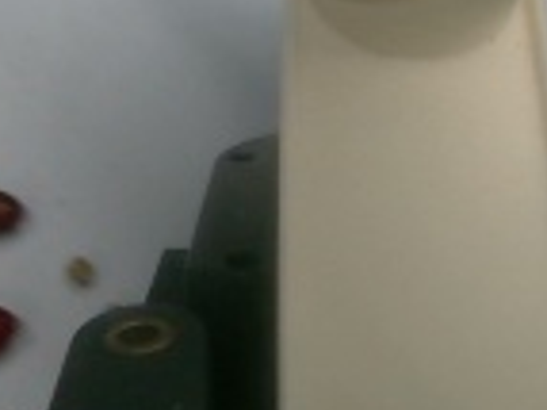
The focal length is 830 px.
In this picture, how far from the camera is pixel x=430, y=316?
[A] 0.041 m [B] 0.077 m

B

the depth at the cream plastic hand brush at x=437, y=300?
[A] 0.048 m [B] 0.077 m

B

please estimate depth for pixel x=147, y=109
[A] 0.159 m [B] 0.073 m

A

Is pixel x=93, y=281 farther from the camera than pixel x=525, y=262, or is it the other way around?
[A] pixel x=93, y=281 [B] pixel x=525, y=262

A

What's the depth of pixel x=537, y=93 in this frame?
[A] 0.088 m [B] 0.048 m

A

What's the 3D distance pixel x=147, y=109 to the cream plastic hand brush at x=437, y=300?
[A] 0.200 m [B] 0.094 m

B

